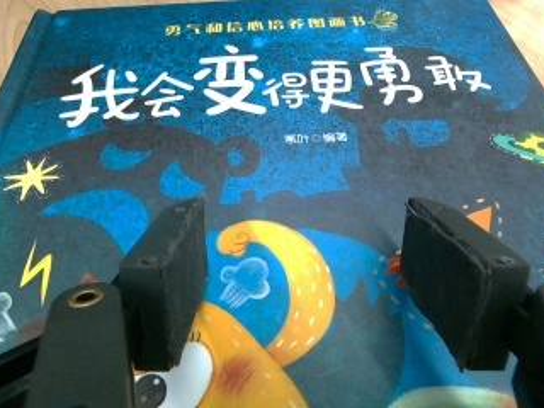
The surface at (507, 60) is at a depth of 15 centimeters.
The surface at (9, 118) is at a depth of 14 centimeters.
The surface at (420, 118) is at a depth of 14 centimeters.
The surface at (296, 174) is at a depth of 12 centimeters.
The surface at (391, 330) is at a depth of 10 centimeters.
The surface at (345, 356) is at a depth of 9 centimeters.
